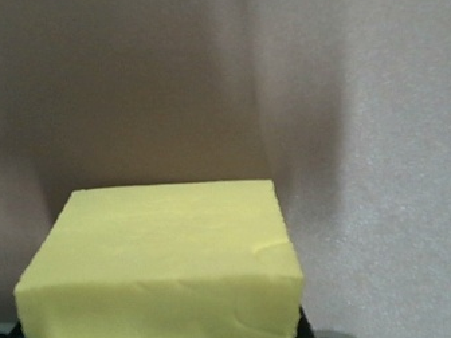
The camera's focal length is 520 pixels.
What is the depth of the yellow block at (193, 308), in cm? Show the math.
Real size: about 6.1 cm
Endpoints: (18, 308), (298, 308)
Apparent size = 298 - 18 = 280 px
Depth = focal length * real size / apparent size = 520 * 6.1 / 280 = 11.3 cm
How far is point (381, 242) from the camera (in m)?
0.166
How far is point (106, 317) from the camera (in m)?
0.113
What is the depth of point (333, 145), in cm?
15.9
